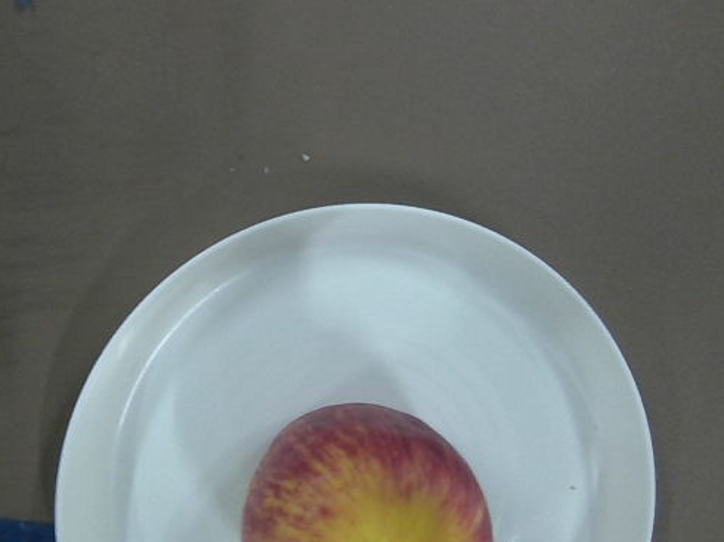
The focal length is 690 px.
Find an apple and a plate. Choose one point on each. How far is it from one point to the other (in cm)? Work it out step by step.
Apple: at (367, 525), depth ~ 16.8 cm
Plate: at (250, 355), depth ~ 22.2 cm
Gap in the image plane ~ 4.7 cm
Depth gap = 22.2 - 16.8 = 5.4 cm
Total distance = sqrt(gap in the image plane**2 + depth gap**2) = sqrt(4.7**2 + 5.4**2) = 7.2 cm
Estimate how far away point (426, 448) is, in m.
0.183
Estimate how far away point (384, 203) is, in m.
0.227
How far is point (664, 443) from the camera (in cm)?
23.5
